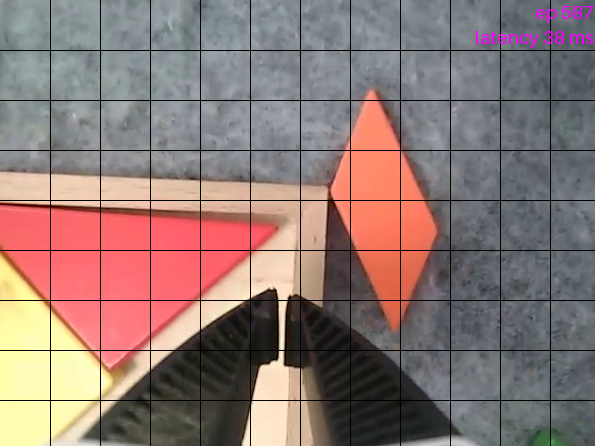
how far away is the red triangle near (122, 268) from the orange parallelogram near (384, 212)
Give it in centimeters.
Around 8.3 cm
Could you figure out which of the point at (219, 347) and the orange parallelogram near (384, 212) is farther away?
The orange parallelogram near (384, 212)
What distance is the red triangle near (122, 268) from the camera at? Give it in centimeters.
Around 14.3 cm
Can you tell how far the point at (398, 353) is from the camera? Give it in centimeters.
Around 15.4 cm
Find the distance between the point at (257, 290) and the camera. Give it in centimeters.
Around 15.2 cm
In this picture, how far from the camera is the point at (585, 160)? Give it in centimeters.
Around 15.3 cm
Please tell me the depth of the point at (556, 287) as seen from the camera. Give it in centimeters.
Around 15.3 cm
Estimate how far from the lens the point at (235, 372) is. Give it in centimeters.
Around 9.4 cm
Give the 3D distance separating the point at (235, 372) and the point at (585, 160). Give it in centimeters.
Around 13.3 cm
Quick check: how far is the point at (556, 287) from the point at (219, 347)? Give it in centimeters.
Around 11.5 cm
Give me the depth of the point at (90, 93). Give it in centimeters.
Around 15.5 cm
